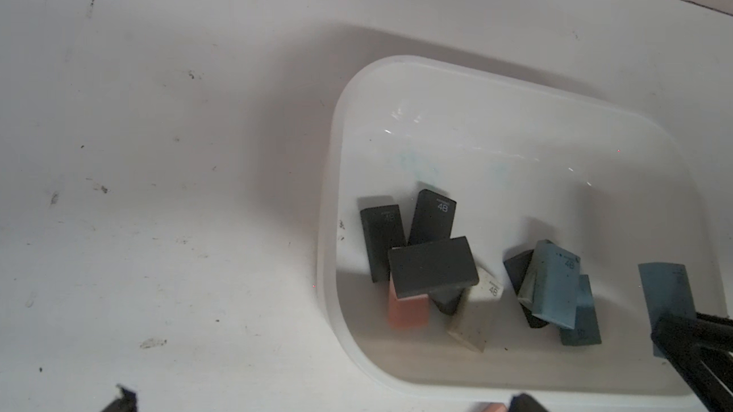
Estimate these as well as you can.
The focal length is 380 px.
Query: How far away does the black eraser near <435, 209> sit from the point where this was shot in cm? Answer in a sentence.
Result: The depth is 25.3 cm.
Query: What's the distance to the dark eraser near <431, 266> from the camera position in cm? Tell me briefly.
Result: Maybe 21.0 cm.
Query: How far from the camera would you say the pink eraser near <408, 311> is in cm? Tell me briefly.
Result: Estimated at 22.7 cm.
